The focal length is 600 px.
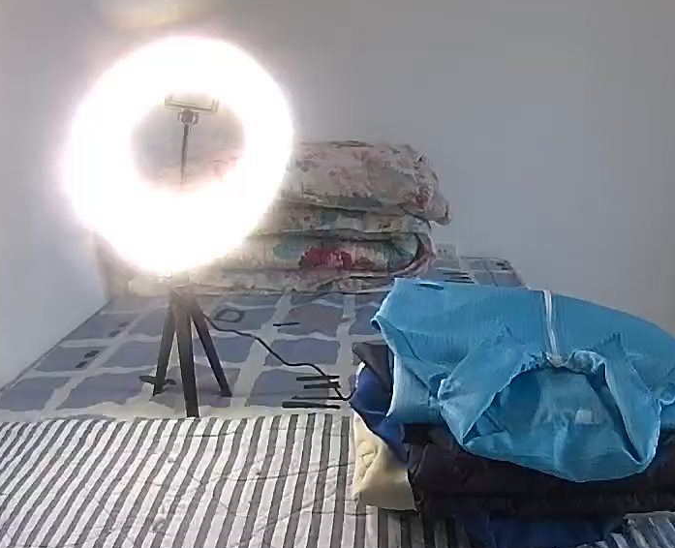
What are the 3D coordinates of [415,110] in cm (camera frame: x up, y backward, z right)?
(46.2, -163.5, 19.9)

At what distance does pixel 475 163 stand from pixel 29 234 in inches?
45.45

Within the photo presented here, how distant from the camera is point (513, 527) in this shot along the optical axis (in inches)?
17.55

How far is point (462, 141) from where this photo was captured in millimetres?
1640

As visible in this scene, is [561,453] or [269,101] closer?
[561,453]

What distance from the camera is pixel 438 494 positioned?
0.449 metres

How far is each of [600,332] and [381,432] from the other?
24.1cm

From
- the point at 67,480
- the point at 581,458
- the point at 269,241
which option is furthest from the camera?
the point at 269,241

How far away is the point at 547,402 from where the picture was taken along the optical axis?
1.516 feet

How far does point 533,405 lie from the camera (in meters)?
0.463

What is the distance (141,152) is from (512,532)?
1.907 feet

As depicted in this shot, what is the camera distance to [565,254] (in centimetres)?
169.0

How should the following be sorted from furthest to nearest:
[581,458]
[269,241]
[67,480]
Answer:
[269,241], [67,480], [581,458]

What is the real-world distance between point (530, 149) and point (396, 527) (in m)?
1.371

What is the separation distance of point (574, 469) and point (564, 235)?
1380mm

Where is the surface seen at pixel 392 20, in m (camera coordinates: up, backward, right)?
(0.716, -1.577, 0.120)

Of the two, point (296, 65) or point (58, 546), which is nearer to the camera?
point (58, 546)

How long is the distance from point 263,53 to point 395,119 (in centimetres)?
42.0

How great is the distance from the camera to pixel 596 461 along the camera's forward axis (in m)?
0.408

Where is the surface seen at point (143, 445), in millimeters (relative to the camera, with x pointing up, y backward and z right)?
(-172, -611, -214)

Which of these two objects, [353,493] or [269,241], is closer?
[353,493]

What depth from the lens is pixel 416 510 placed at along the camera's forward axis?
1.505 ft

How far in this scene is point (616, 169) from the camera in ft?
5.257
